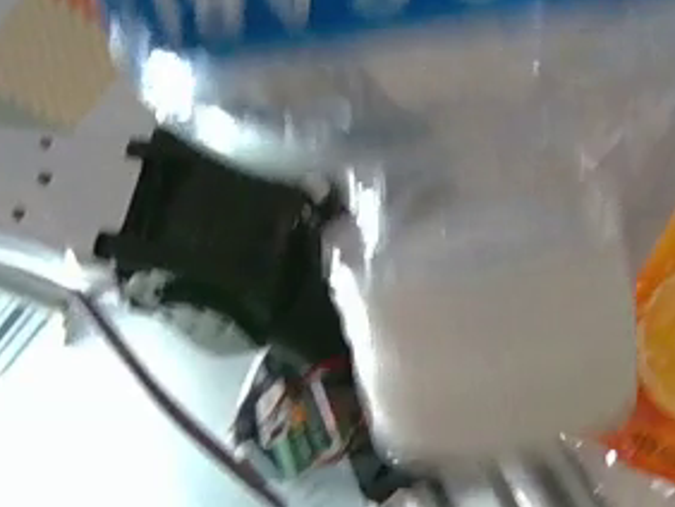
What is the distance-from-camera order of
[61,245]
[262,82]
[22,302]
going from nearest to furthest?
[262,82], [61,245], [22,302]

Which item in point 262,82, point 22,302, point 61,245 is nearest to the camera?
point 262,82

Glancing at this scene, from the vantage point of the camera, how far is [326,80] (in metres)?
0.076

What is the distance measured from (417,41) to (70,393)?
0.715 metres

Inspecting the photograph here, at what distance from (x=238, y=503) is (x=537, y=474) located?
205 millimetres

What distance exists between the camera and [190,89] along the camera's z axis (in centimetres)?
8.1

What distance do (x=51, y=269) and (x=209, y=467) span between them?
0.193m

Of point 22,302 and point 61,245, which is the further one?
point 22,302

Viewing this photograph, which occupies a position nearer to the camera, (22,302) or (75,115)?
(75,115)

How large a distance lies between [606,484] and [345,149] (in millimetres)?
316

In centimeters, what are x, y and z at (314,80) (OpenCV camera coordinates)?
(-0.2, -1.4, 7.6)

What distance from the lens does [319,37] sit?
73 millimetres

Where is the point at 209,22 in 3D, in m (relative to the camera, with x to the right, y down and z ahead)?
(-0.010, -0.018, 0.075)

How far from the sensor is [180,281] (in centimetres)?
40.6

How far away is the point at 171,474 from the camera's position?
0.596 metres

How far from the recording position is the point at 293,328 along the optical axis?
451 mm

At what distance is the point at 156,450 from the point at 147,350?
8.7cm

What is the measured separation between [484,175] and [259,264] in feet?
1.105

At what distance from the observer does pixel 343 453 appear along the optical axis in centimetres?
47.6

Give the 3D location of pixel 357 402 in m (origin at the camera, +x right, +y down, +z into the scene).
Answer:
(0.011, 0.075, 0.480)

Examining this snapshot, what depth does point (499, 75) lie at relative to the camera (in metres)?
0.072

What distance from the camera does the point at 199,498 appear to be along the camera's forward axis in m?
0.564

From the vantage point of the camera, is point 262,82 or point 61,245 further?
point 61,245
